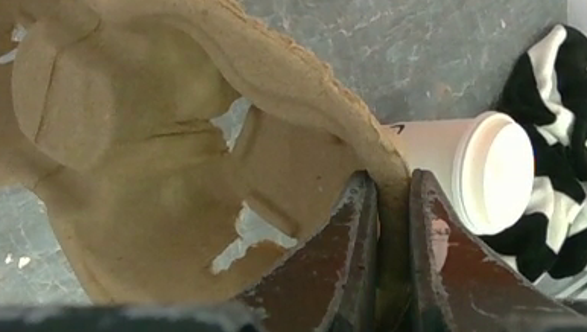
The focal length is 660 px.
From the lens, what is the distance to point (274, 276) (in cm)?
9.2

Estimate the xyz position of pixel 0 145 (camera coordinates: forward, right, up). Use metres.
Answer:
(0.187, -0.075, 0.006)

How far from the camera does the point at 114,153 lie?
0.179 metres

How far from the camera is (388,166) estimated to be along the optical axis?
0.135 metres

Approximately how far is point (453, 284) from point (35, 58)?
133mm

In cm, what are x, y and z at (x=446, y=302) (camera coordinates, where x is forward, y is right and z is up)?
(7.7, 1.8, -1.6)

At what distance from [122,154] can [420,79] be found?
0.430 meters

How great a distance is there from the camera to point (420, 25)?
56.7 centimetres

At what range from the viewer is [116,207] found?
0.185m

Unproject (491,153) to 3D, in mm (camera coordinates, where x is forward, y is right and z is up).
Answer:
(447, 139, 9)

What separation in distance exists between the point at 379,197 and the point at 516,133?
0.362 m

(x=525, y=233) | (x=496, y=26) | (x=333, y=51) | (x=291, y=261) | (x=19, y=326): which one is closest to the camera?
(x=19, y=326)

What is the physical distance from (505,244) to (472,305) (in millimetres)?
553

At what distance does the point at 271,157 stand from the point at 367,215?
5.3 cm

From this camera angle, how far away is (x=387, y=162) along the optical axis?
13.5 cm

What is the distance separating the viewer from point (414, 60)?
56.7cm

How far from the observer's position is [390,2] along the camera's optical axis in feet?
1.774

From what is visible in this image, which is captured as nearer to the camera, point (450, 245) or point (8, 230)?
point (450, 245)

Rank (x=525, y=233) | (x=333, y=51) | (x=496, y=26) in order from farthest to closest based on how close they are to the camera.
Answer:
(x=496, y=26) → (x=525, y=233) → (x=333, y=51)

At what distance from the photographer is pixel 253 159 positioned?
0.552 ft

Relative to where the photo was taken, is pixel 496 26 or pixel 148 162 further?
pixel 496 26

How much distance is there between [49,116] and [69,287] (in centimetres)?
24.0

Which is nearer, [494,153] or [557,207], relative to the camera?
[494,153]
